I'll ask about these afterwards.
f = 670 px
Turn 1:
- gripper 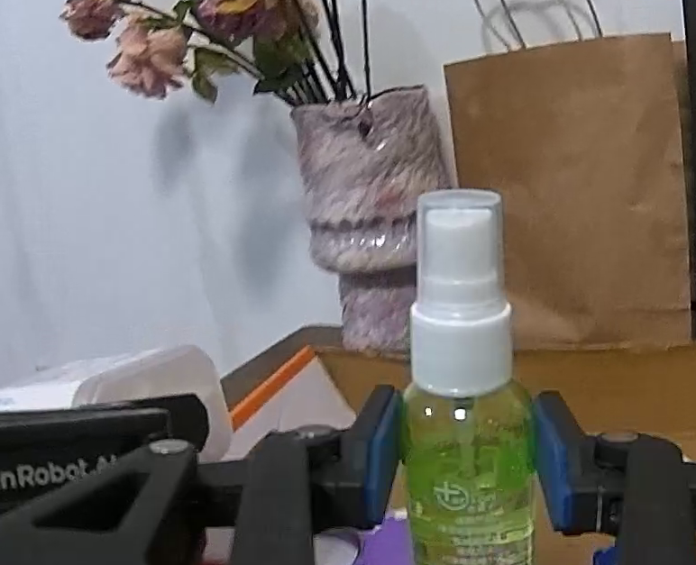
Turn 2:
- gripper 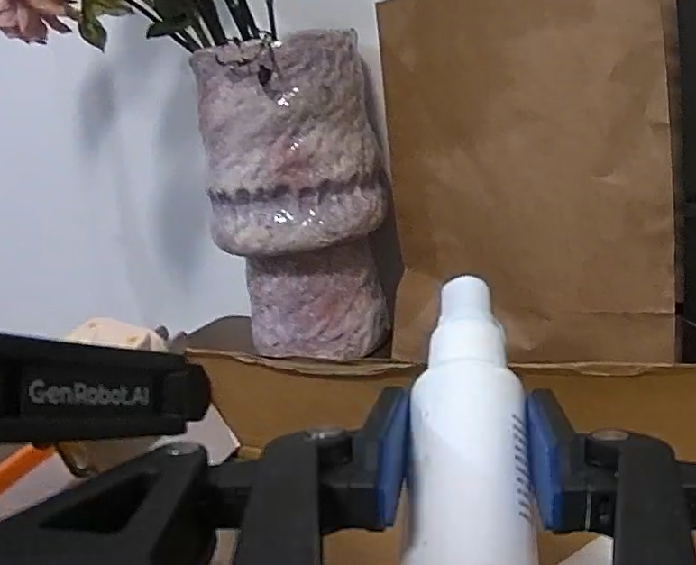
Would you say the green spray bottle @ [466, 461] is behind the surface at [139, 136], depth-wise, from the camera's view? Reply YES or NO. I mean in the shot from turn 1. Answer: NO
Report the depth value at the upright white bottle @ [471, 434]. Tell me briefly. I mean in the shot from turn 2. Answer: 124 millimetres.
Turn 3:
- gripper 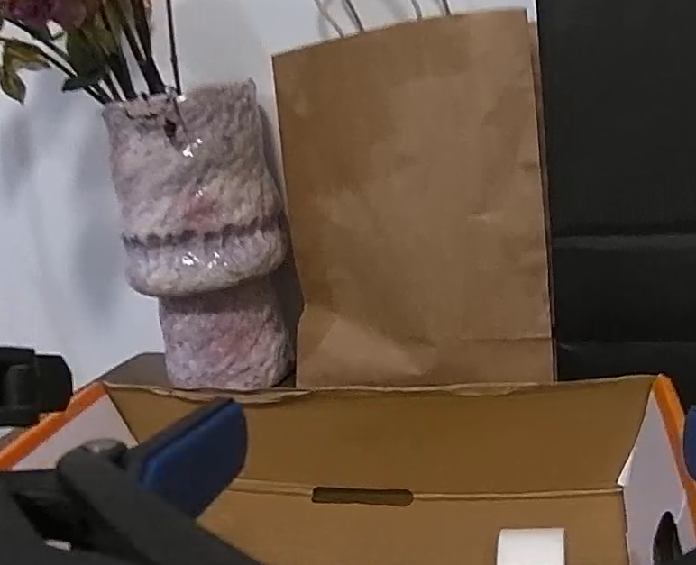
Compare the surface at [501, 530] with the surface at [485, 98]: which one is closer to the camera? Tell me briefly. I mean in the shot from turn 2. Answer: The surface at [501, 530], by the look of it.
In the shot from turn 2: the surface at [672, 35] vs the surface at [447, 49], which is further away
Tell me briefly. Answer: Looks like the surface at [447, 49].
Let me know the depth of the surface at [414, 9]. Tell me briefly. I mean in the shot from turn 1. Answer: I'd say 602 millimetres.
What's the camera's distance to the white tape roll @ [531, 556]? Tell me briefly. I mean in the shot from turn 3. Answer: Its depth is about 237 millimetres.
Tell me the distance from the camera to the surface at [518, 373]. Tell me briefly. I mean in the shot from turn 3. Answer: 432 millimetres or so.
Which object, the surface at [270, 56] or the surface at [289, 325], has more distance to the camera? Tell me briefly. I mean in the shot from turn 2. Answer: The surface at [289, 325] is further.
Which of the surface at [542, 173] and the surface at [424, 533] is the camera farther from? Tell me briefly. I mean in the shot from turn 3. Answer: The surface at [542, 173] lies farther out.
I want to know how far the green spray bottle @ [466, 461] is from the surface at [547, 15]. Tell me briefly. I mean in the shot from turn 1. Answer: That's roughly 511 millimetres.
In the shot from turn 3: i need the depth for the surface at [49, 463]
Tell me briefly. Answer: 341 millimetres from the camera.
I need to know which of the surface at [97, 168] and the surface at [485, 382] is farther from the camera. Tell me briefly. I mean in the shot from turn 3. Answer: The surface at [97, 168] is deeper.
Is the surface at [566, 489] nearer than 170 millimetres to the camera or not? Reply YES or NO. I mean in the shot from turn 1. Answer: YES
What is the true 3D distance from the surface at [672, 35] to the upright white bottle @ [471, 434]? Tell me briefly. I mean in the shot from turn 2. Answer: I get 331 millimetres.
